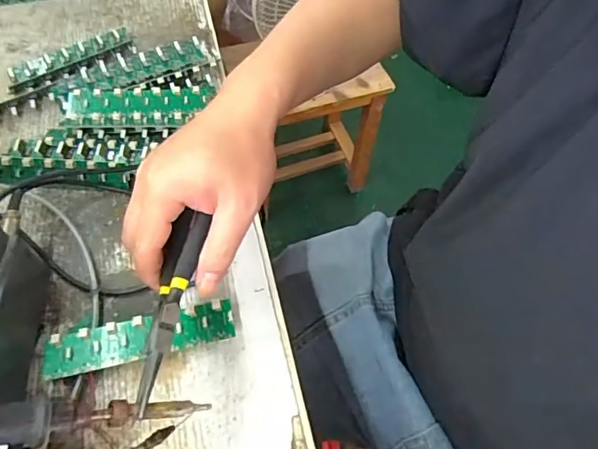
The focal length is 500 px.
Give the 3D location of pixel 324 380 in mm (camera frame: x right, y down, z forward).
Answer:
(25, 153, 532)

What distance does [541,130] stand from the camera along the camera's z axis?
280mm

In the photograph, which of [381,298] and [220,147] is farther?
[381,298]

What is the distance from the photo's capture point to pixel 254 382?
0.386m

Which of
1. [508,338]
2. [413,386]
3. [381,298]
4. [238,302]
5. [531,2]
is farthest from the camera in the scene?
[381,298]

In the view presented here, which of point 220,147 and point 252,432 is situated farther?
point 252,432

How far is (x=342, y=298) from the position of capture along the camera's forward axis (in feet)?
1.715

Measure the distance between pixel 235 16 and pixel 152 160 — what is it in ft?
3.286

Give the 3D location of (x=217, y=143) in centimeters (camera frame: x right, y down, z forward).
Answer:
(-5.0, -5.0, 29.7)

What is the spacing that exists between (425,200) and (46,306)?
398 millimetres

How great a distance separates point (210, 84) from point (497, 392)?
1.243 ft

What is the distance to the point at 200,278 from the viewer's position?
0.313 m

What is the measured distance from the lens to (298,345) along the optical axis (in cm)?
52.9

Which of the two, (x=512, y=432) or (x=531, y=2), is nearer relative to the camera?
(x=531, y=2)

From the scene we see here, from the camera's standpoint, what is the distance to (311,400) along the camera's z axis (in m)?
0.532

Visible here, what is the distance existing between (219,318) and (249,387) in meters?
0.053

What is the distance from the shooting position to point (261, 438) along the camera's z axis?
0.370 meters

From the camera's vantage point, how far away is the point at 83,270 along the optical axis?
1.373 feet

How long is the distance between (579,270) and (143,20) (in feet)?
1.729

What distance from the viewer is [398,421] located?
48.0 centimetres

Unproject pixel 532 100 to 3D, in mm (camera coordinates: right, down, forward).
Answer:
(136, -73, 284)

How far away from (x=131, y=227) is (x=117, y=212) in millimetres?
131

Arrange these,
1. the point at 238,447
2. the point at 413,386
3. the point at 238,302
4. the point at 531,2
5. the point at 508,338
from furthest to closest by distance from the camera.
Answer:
the point at 413,386 → the point at 238,302 → the point at 238,447 → the point at 508,338 → the point at 531,2
